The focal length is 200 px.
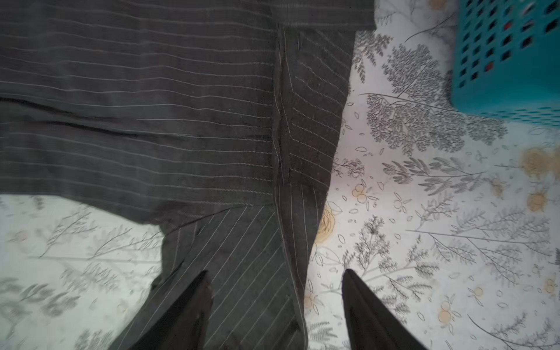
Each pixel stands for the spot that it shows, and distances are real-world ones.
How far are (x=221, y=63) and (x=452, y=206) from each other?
266 mm

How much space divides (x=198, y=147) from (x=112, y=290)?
14.5 centimetres

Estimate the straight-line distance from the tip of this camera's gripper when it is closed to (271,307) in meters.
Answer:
0.115

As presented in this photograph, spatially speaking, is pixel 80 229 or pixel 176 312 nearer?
pixel 176 312

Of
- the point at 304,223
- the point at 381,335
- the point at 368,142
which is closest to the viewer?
the point at 381,335

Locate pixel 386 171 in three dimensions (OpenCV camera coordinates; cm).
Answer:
(11.0, 0.1, 19.7)

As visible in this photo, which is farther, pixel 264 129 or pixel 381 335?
pixel 264 129

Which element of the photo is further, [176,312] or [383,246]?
[383,246]

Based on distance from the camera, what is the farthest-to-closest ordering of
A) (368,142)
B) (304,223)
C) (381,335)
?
(368,142), (304,223), (381,335)

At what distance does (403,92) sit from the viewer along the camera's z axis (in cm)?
20.0

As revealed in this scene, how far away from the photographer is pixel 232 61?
0.617 ft

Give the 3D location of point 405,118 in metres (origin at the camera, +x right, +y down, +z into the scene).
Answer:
(0.131, -0.049, 0.199)

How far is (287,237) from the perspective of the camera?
0.173 meters

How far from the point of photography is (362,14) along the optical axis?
0.191 m

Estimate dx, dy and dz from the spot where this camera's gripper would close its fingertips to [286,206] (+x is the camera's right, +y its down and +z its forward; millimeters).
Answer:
(9, -20, 79)

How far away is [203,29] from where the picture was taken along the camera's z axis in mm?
187

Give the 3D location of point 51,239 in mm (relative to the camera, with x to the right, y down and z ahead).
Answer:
(-204, 58, 177)

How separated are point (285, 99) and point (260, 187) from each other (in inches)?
3.10

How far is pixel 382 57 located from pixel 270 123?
0.132m

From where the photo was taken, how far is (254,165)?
0.614 feet

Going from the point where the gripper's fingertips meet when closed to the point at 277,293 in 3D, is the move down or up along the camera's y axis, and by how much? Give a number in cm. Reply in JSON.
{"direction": "down", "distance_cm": 5.9}

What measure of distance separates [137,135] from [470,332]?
372 mm

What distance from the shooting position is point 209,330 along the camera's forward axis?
0.181 metres

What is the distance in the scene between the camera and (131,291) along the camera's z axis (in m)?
0.179

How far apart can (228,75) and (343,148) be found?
13.0 centimetres

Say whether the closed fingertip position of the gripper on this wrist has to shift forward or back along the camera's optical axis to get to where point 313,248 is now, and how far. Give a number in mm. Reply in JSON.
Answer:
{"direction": "forward", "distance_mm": 95}

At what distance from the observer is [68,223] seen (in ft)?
0.585
